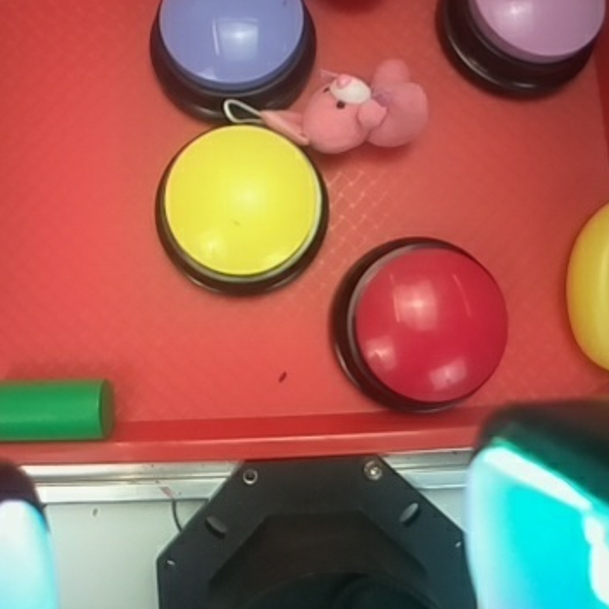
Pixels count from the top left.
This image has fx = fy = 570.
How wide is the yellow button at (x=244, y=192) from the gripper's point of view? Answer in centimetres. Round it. 7 cm wide.
